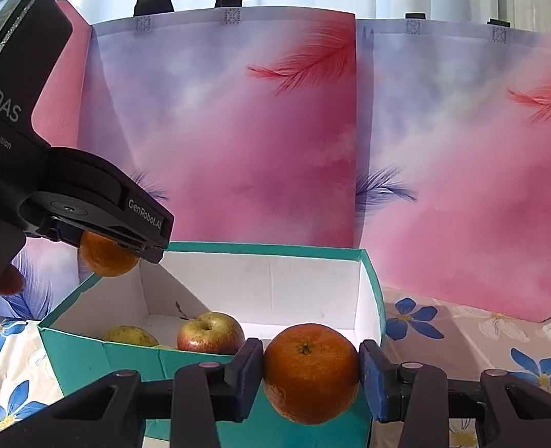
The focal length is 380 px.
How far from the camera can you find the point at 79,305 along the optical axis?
1.112 ft

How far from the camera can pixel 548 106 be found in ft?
1.265

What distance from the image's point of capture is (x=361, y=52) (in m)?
0.503

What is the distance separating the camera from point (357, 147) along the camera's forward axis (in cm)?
53.3

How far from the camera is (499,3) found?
1.623 feet

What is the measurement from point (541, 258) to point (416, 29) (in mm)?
355

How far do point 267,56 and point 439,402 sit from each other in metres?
0.480

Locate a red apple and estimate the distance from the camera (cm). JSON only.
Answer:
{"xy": [212, 332], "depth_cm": 36.0}

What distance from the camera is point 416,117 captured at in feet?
1.625

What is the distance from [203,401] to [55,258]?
0.484m

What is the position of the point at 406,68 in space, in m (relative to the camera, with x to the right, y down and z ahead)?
(0.176, -0.221, 0.483)

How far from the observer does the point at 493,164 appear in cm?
44.5

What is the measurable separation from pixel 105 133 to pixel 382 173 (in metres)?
0.392

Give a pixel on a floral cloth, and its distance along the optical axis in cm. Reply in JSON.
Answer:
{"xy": [536, 371], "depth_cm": 34.0}

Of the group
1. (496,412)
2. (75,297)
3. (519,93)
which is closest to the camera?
(496,412)

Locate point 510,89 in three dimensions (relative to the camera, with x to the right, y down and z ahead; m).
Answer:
(0.300, -0.184, 0.413)

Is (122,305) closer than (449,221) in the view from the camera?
Yes

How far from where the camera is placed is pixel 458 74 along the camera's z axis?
447mm

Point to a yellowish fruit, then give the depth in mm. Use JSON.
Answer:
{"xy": [130, 334], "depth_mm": 349}

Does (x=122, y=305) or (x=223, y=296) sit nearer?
(x=122, y=305)
